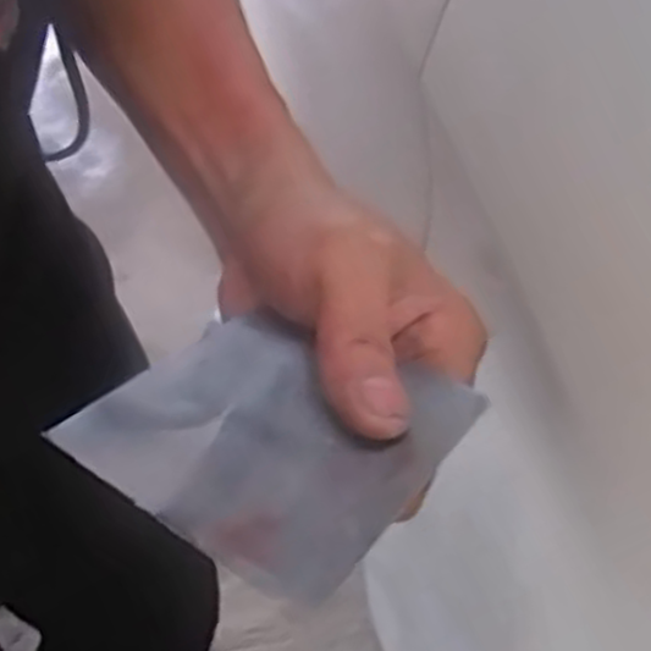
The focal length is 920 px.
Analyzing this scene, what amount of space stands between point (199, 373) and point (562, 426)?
13.0cm

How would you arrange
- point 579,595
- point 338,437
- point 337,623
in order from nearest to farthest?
point 338,437 < point 579,595 < point 337,623

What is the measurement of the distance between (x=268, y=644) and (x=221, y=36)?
990 mm

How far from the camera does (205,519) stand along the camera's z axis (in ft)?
0.82

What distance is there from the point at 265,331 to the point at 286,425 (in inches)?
1.85

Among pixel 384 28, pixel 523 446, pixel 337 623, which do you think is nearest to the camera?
pixel 523 446

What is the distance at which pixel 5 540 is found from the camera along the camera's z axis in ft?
1.81

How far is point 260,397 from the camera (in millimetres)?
294

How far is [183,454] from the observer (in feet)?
0.91

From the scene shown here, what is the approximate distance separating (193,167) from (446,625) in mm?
218

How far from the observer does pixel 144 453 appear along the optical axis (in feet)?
0.92

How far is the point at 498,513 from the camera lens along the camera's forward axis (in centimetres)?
36.4

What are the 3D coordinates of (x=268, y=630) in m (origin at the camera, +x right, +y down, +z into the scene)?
(-0.075, 0.399, 1.215)

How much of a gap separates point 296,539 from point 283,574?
0.40 inches

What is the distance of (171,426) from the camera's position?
28.6 centimetres

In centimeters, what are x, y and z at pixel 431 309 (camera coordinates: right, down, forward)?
(3.4, -0.5, 29.4)

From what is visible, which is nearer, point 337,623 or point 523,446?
point 523,446

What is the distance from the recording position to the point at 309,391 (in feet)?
0.96

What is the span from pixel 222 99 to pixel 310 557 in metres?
0.20

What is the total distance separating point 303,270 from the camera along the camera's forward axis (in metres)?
0.29

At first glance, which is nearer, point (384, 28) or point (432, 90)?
point (432, 90)

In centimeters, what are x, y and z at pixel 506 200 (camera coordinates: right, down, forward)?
(7.3, -5.1, 37.6)

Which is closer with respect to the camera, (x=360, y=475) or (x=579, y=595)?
(x=360, y=475)
